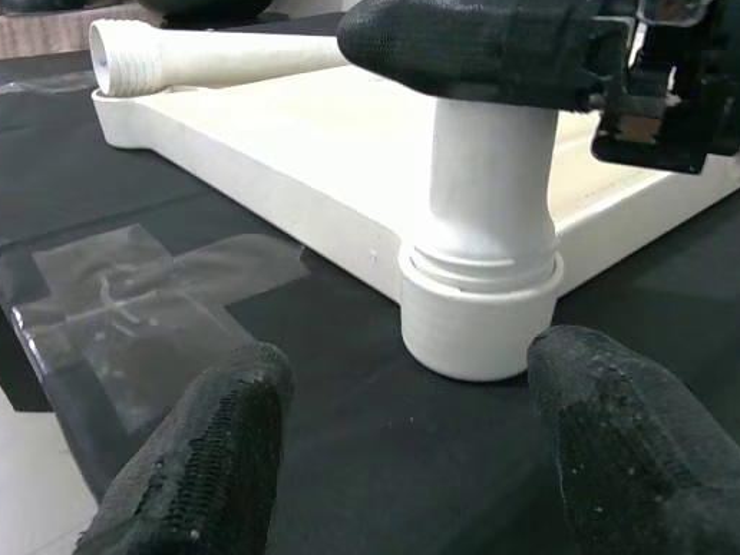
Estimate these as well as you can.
<question>quick q: point (614, 451) under 100mm from the cam? Reply YES or NO.</question>
<answer>YES</answer>
<question>distance from camera to point (228, 78)? Reply in plain English.</question>
<answer>From where the picture was taken, point (228, 78) is about 430mm away.</answer>
<question>Point (151, 86) — depth? Reply in plain English.</question>
<answer>Judging by eye, point (151, 86) is 399mm from the camera.</answer>
<question>What is the distance between the camera and point (402, 453)? Reply in plain English.</question>
<answer>Looking through the camera, point (402, 453) is about 168mm away.</answer>
<question>Judging by depth only, is point (202, 541) nearer to the viewer than point (521, 195)? Reply YES or NO.</question>
<answer>YES</answer>
<question>Any idea how far point (402, 453) is from point (608, 10)? Reply in plain English.</question>
<answer>Point (402, 453) and point (608, 10) are 124mm apart.</answer>
